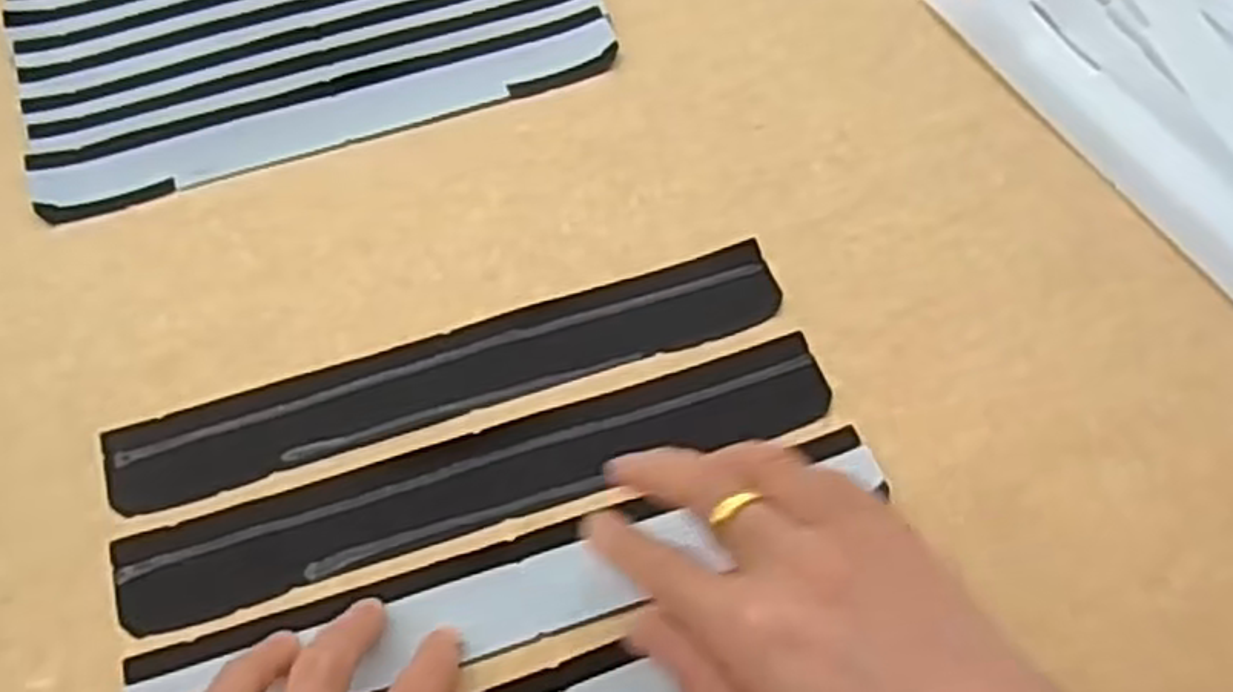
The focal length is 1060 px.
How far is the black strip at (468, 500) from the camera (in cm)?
38.4
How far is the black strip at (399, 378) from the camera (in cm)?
40.8
